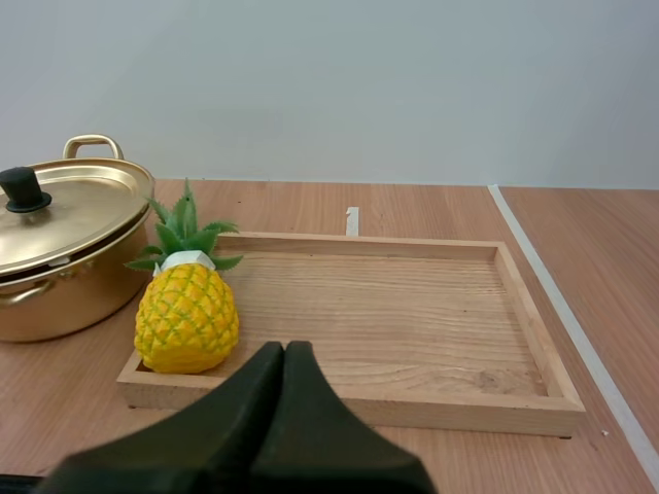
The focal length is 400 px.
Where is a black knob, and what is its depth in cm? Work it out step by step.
Pixel: (19, 182)
Edge pixels: (19, 167), (31, 211)
Span in the image = sqrt((31 - 19)^2 + (211 - 167)^2) = 46 px
Actual span ≈ 3.1 cm
Depth = focal length * actual span / span in the image = 400 * 3.1 / 46 = 27.0 cm
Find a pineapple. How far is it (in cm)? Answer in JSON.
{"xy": [186, 321], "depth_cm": 21.6}
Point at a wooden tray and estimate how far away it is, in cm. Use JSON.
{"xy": [426, 331], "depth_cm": 27.7}
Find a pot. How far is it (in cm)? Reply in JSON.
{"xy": [74, 215], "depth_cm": 28.0}
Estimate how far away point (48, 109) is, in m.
0.455
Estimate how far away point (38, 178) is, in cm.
34.2
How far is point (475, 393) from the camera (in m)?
0.238
